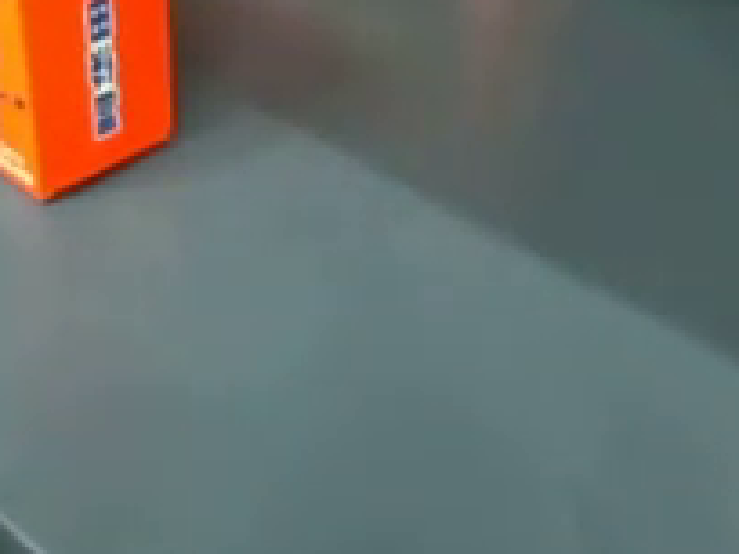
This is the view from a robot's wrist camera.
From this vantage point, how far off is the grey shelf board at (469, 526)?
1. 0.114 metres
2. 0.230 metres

2.

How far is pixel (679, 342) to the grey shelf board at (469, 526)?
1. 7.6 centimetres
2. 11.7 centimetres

1.

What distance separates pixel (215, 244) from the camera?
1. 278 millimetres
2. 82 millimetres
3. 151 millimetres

1.

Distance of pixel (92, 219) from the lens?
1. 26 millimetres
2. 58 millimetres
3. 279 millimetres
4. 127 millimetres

3.

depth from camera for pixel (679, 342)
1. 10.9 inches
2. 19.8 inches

1.

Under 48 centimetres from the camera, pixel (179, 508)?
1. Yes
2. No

1.

